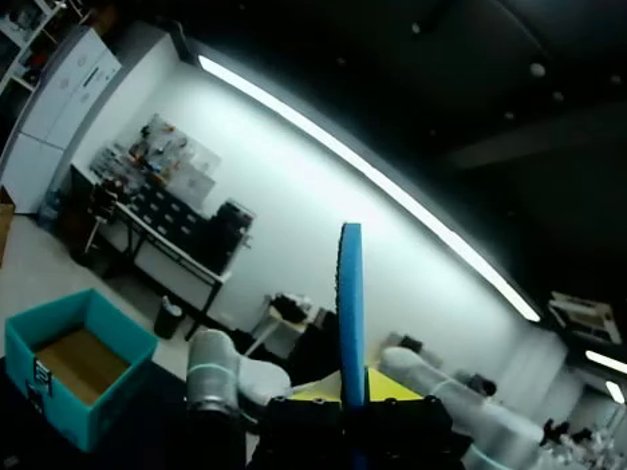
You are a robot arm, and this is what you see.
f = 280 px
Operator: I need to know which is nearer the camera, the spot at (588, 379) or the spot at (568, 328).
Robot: The spot at (568, 328) is closer to the camera.
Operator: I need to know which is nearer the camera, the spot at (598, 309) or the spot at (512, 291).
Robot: The spot at (598, 309) is closer to the camera.
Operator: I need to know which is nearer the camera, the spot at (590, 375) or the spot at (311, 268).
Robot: The spot at (311, 268) is closer to the camera.
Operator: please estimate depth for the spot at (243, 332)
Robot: I'd say 2.85 m.
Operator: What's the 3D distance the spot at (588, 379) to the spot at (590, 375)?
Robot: Roughly 0.31 m in a straight line.
